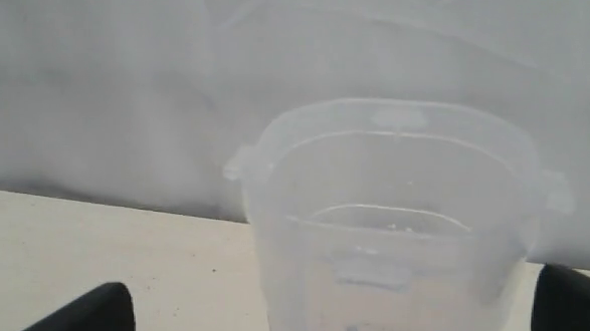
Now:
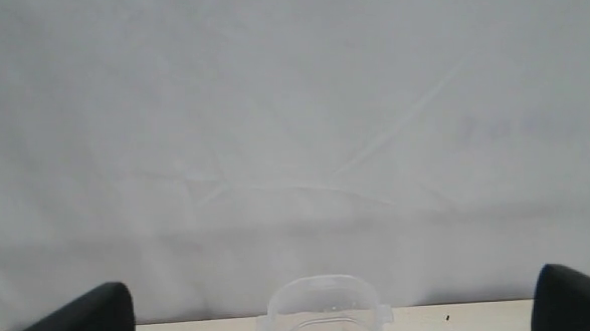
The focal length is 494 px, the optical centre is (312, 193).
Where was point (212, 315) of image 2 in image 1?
[219, 214]
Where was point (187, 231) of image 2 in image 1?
[197, 72]
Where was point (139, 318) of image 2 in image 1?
[124, 198]
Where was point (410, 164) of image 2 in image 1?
out of view
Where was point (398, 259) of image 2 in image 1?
[516, 178]
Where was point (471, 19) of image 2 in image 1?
out of view
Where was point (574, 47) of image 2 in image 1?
out of view
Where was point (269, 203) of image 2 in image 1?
[327, 41]
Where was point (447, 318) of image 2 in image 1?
hidden
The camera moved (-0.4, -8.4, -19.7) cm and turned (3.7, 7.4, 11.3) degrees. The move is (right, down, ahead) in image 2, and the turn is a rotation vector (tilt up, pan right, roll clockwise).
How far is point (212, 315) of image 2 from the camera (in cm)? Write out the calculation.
Match in image 1: (219, 214)
Lens distortion: small
Corrected for the turn = (219, 214) rotated by (-3.7, -7.4, -11.3) degrees = (160, 272)
Disparity in x = 160 − 212 = -52 px
Pixels from centre = 160 − 312 = -152 px
Depth = (focal length × move right − pixels from centre × move ahead) / disparity = (494 × (-0.4) − (-152) × (-19.7)) / (-52) = (-197.6 − 2994.4) / (-52) = -3192 / (-52) = 61.4 cm
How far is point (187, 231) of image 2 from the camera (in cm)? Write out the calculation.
Match in image 1: (197, 72)
Lens distortion: small
Corrected for the turn = (197, 72) rotated by (-3.7, -7.4, -11.3) degrees = (110, 133)
Disparity in y = 133 − 231 = -98 px
Pixels from centre = 133 − 193 = -60 px
Depth = (focal length × move down − pixels from centre × move ahead) / disparity = (494 × (-8.4) − (-60) × (-19.7)) / (-98) = (-4149.6 − 1182) / (-98) = -5331.6 / (-98) = 54.4 cm
